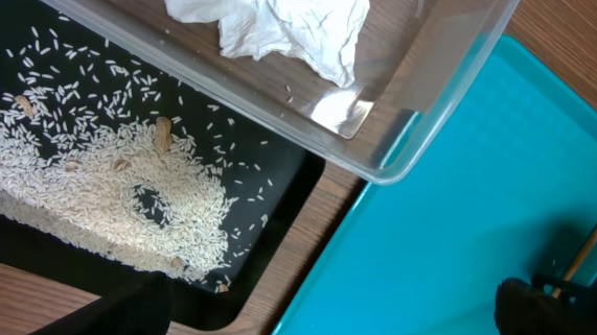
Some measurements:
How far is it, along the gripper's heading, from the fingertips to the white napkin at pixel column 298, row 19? Still 217 mm.
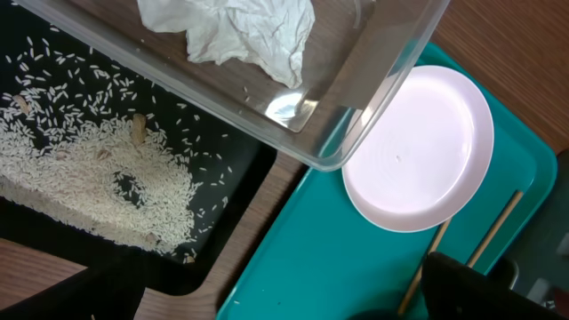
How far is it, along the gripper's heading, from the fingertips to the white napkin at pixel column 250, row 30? Still 216 mm.
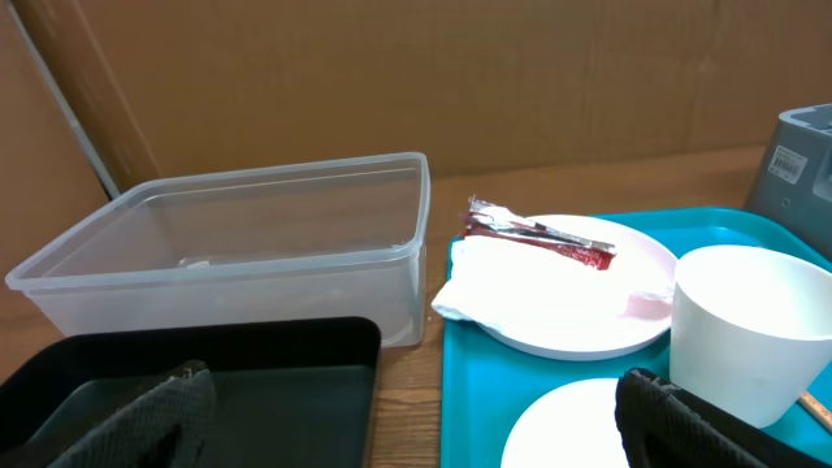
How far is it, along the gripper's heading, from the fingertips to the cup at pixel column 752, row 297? Still 126 mm.
